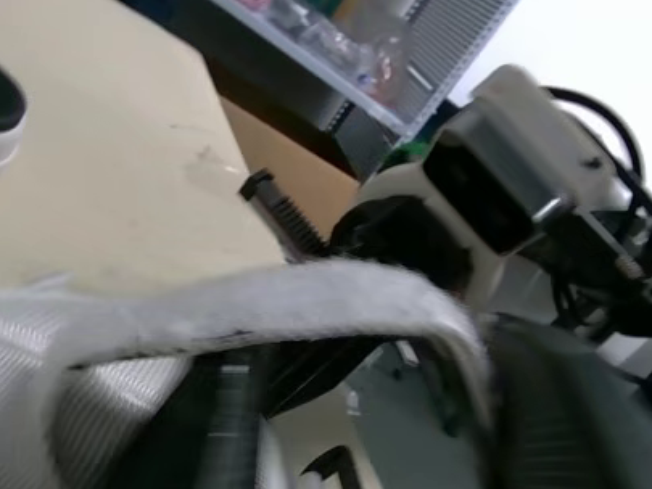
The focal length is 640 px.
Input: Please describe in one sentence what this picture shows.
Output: A tilted, partly blurred close-up shows a pale strap-like band arching in front of a cream tabletop, with a white and black robotic arm and grey shelving in the background.
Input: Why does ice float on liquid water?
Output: Ice floats because it is less dense than liquid water.
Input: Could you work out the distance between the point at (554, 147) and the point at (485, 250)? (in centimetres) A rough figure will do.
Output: approx 4 cm
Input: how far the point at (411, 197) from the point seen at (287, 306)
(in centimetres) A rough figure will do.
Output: 14 cm or so.
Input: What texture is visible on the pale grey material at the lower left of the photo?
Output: Fine ribbed lines
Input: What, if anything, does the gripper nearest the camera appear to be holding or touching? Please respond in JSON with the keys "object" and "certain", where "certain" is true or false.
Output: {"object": "pale grey strap-like band", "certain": false}
